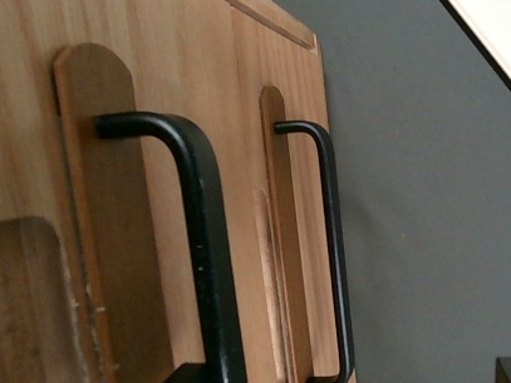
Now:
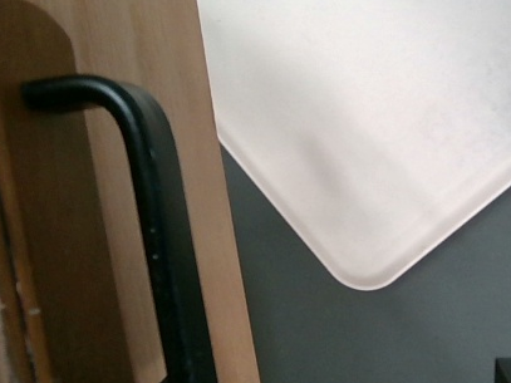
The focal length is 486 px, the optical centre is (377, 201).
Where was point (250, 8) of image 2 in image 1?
out of view
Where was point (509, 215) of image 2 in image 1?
out of view
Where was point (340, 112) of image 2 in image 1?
out of view
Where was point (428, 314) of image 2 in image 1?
out of view
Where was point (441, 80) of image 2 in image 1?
out of view
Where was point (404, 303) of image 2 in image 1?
out of view
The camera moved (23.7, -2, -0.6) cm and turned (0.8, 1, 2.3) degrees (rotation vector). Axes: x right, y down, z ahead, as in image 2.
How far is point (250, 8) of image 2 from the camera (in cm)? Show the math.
In image 1: out of view, so can't triangulate
Estimated depth ≈ 37.6 cm
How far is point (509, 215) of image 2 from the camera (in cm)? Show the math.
In image 1: out of view, so can't triangulate
Estimated depth ≈ 36.6 cm
